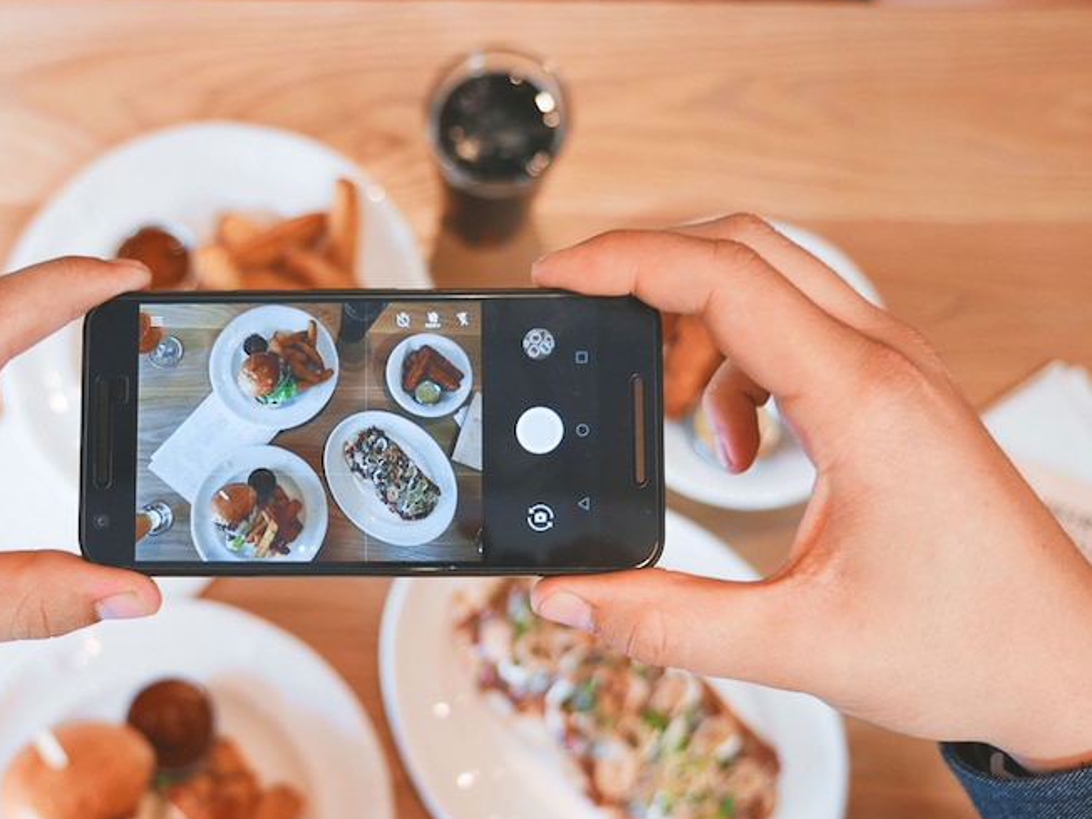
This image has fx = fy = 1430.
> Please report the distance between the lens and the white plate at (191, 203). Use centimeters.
86.0 cm
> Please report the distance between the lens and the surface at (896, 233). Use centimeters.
85.8 cm
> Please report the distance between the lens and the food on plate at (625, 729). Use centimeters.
82.4 cm
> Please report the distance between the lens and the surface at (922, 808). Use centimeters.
80.1 cm
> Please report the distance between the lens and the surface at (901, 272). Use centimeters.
85.4 cm
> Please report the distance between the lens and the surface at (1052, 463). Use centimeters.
83.2 cm
